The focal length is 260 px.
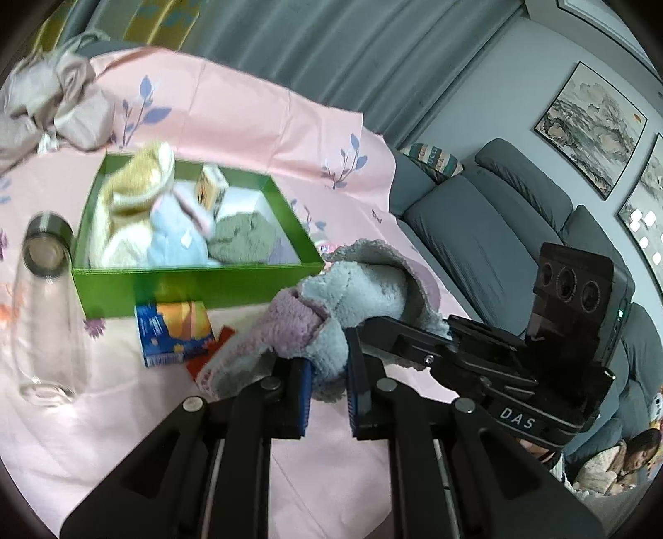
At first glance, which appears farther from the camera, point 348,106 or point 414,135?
point 414,135

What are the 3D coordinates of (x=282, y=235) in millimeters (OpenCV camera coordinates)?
(-70, -51, 353)

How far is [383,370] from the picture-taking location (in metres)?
0.088

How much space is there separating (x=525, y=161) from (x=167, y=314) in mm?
1416

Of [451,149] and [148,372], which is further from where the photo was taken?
[451,149]

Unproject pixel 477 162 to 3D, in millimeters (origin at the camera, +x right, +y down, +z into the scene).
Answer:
(718, -537, 1022)

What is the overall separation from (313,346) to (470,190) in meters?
1.110

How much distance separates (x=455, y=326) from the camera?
0.494ft

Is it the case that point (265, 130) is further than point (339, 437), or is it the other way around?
point (265, 130)

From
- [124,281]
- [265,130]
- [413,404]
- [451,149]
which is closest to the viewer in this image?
[413,404]

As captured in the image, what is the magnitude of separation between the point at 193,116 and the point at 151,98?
0.360 feet

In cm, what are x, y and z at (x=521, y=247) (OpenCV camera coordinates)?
(77.8, -9.7, 83.0)

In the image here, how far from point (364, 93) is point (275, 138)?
78.3 centimetres

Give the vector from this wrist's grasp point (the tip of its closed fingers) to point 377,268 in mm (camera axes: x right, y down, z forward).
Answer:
(24, -36, 0)

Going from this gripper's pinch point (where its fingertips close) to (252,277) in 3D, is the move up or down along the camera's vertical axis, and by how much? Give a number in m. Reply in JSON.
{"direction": "up", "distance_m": 0.029}

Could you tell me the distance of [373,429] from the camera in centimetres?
6.3

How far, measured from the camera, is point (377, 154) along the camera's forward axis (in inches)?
30.23

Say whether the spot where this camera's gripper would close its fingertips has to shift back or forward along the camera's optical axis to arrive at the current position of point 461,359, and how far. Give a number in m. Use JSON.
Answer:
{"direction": "back", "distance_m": 0.025}

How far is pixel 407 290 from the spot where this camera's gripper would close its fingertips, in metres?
0.048

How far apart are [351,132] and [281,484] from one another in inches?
30.79

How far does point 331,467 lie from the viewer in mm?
186

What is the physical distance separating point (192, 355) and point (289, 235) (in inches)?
8.25

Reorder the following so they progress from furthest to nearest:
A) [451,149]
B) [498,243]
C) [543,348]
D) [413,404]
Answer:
[451,149]
[498,243]
[543,348]
[413,404]

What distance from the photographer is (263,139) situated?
54.0 centimetres

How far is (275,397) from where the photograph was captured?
2.86 inches

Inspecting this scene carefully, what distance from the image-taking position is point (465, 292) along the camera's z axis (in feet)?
2.739

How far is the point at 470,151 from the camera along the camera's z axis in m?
1.207
